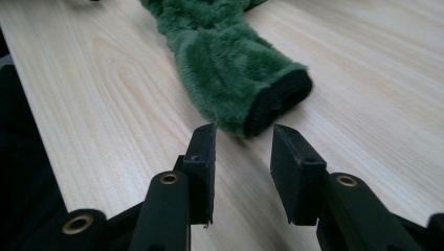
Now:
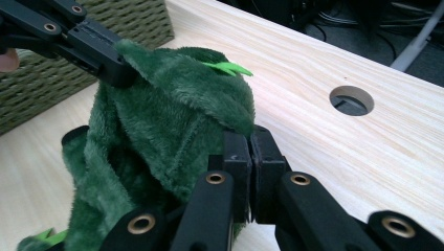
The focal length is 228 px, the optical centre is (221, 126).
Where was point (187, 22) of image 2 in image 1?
out of view
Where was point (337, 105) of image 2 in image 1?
out of view
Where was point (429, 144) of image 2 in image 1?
out of view
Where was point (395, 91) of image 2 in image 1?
out of view
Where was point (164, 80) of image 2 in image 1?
moved
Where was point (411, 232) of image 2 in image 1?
on the gripper
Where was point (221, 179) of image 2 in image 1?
on the gripper
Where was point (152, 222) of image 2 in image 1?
on the gripper
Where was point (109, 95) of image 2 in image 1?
moved
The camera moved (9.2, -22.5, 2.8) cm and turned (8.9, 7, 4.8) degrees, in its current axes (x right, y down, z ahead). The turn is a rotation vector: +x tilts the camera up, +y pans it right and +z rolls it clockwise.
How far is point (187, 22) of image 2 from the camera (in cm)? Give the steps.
In image 1: out of view, so can't triangulate
Depth by eye ~ 40.7 cm
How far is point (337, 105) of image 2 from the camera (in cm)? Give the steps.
In image 1: out of view, so can't triangulate
Depth by eye ~ 27.9 cm
